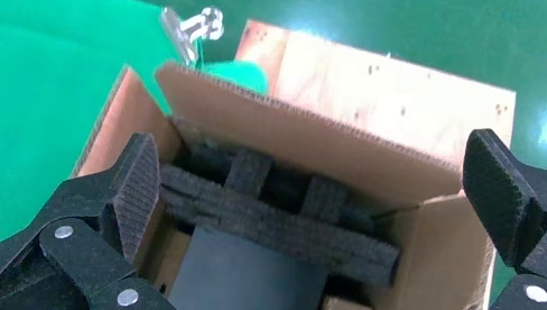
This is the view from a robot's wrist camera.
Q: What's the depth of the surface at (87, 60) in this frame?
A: 19.8 inches
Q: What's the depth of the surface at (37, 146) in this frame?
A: 19.3 inches
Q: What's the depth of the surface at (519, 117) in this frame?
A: 20.1 inches
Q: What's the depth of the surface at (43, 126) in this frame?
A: 19.5 inches
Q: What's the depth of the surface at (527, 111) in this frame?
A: 20.2 inches
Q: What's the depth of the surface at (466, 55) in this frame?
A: 20.4 inches
